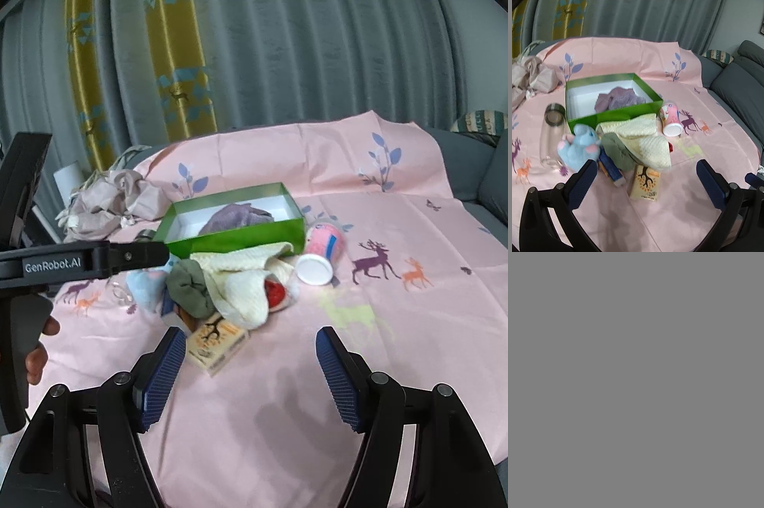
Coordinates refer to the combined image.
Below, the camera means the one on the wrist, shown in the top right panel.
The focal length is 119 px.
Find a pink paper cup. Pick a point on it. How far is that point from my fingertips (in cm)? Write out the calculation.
Where the fingertips would meet: pixel (648, 157), depth ~ 13.1 cm
Pink paper cup: pixel (670, 120), depth ~ 32.7 cm
Forward = object depth - fingertip depth = 32.7 - 13.1 = 19.6 cm
Right of the fingertips ~ 6.3 cm
Down from the fingertips ~ -5.3 cm
Total distance = sqrt(forward**2 + right**2 + down**2) = sqrt(19.6**2 + 6.3**2 + (-5.3)**2) = 21.3 cm
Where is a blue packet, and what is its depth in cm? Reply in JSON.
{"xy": [610, 167], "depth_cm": 19.6}
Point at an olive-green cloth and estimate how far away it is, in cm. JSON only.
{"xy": [618, 153], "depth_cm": 20.3}
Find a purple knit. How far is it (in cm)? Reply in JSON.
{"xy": [618, 98], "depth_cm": 27.3}
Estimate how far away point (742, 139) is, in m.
0.47
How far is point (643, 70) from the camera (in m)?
0.59
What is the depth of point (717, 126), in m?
0.46
